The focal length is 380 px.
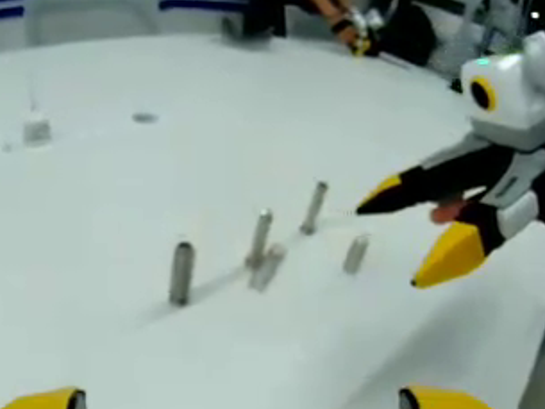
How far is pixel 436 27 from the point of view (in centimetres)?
220.4

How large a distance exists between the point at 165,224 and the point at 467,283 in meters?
0.335

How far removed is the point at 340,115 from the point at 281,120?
16.7 centimetres

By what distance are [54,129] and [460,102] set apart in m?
1.328

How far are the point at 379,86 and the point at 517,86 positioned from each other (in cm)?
92.4

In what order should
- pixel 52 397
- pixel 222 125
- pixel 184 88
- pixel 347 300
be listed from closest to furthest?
pixel 52 397 < pixel 347 300 < pixel 222 125 < pixel 184 88

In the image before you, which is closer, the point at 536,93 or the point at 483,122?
the point at 536,93

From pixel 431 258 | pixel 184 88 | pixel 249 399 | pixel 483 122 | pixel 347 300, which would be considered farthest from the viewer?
pixel 184 88

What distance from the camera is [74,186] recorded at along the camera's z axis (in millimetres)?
370

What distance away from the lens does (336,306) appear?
318mm

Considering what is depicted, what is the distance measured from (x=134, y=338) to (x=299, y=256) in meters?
0.177

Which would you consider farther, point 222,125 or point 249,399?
point 222,125

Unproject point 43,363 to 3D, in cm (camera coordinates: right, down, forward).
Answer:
(-15.3, 10.8, 20.6)

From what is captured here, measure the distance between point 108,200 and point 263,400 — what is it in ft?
0.829

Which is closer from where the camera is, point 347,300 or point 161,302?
point 161,302

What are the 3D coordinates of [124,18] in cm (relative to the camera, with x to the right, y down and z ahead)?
(-42.9, -56.2, 97.5)

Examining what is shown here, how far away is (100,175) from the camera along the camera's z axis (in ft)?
1.305

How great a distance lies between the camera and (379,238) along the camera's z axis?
418 millimetres

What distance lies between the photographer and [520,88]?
0.682ft

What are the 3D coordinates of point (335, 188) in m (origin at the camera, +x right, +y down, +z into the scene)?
(0.081, -0.021, 0.488)

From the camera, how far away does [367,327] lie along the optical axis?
0.305m

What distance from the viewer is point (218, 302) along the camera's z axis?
293 millimetres

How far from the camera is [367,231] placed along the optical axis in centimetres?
42.5
